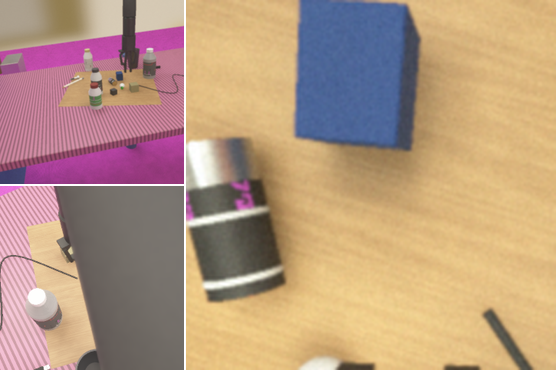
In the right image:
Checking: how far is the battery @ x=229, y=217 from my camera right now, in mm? Looks like 164 mm.
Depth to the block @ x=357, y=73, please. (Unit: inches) That's 5.6 in.
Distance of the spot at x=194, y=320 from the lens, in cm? That's 19.5 cm.
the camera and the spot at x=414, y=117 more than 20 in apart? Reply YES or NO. NO
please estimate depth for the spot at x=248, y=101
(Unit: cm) Somewhere near 18.8 cm.
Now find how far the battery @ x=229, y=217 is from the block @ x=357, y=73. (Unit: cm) ~6.0 cm
